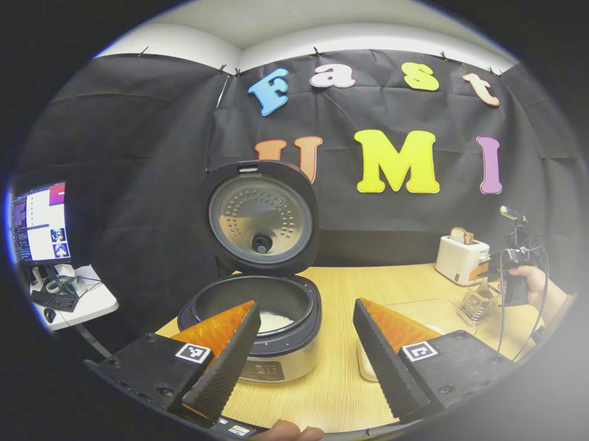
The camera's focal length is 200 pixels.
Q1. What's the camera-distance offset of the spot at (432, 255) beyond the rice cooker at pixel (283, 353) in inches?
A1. 19.6 inches.

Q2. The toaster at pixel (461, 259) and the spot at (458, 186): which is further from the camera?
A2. The spot at (458, 186).

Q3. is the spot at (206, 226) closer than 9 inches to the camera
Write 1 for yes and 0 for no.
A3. 0

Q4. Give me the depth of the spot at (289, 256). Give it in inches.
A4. 14.3 inches.

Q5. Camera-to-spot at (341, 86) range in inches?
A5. 27.2 inches.

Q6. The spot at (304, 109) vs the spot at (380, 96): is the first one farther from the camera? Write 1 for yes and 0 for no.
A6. 1

